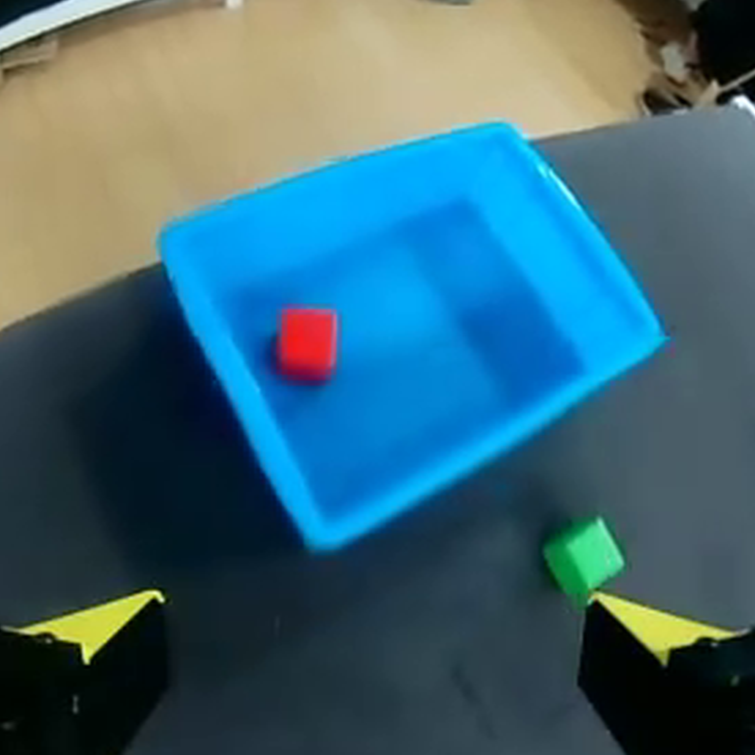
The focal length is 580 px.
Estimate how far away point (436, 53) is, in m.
1.494
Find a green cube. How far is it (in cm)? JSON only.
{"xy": [581, 556], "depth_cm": 28.8}
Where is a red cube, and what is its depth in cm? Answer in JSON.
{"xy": [307, 326], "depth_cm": 29.2}
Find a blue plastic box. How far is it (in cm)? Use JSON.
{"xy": [471, 283], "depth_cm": 36.0}
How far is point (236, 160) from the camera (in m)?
1.222
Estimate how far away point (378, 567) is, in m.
0.294
